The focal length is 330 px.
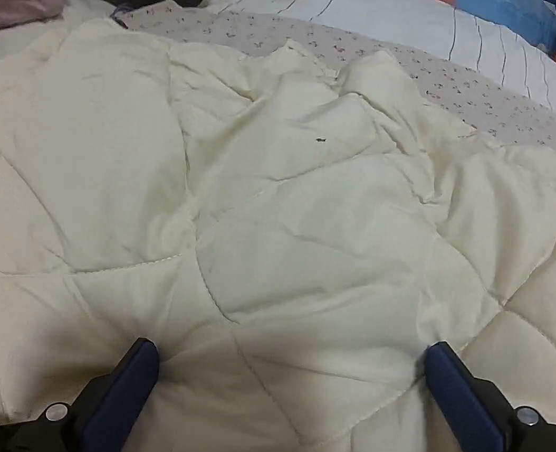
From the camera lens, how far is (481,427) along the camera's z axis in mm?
61

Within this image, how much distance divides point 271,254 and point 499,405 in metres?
0.088

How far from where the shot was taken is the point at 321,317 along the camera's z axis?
0.102 meters

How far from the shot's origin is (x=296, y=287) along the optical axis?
0.353 ft

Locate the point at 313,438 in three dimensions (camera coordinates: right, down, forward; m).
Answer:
(0.011, 0.066, 0.085)

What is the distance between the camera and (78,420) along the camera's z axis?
0.059 metres

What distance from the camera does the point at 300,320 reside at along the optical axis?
4.03 inches

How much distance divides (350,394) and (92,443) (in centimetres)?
7.9

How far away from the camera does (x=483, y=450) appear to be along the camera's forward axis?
56 millimetres

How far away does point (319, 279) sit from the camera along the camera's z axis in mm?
108

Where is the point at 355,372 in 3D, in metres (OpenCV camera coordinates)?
(0.025, 0.047, 0.096)

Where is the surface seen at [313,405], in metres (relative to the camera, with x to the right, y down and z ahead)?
(0.011, 0.057, 0.091)

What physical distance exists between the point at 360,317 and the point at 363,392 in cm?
2.5

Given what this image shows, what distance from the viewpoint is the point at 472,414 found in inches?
2.64

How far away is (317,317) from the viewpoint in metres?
0.102
